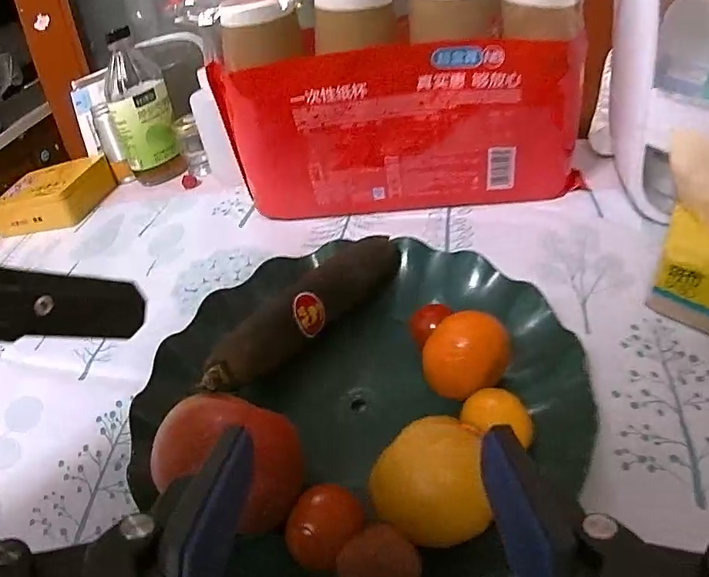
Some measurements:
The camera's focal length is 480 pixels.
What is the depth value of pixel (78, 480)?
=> 22.9 centimetres from the camera.
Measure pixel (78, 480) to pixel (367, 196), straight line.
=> Roughly 29.8 centimetres.
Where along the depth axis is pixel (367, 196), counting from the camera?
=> About 37.9 centimetres from the camera.
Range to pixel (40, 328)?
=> Looks like 10.8 centimetres.
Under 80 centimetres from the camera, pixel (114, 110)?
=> yes
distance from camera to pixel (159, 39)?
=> About 39.9 centimetres.
